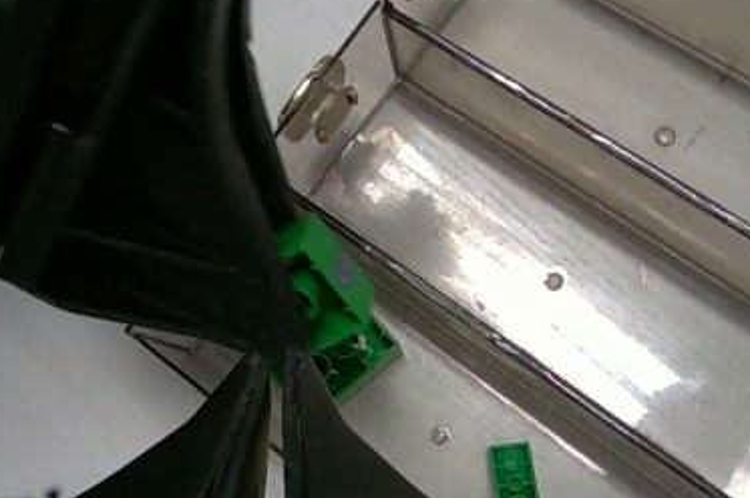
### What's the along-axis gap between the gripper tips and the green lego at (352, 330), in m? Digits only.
0.051

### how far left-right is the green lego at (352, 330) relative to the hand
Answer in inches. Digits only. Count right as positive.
0.7

